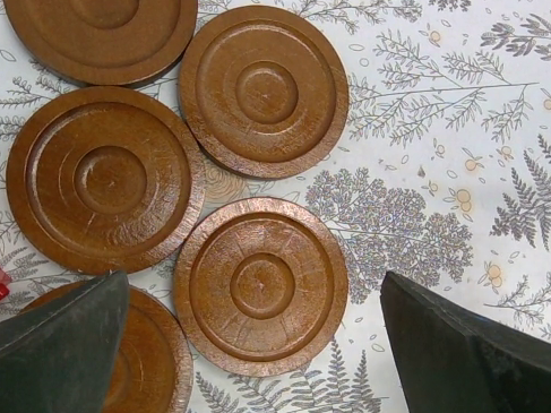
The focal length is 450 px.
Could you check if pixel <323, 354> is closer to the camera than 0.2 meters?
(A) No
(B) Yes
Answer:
A
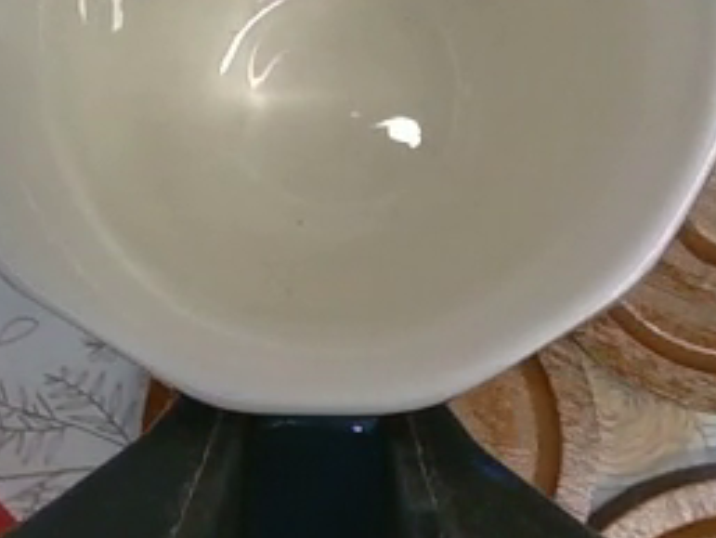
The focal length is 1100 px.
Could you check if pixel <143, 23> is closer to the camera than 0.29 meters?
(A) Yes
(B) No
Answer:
A
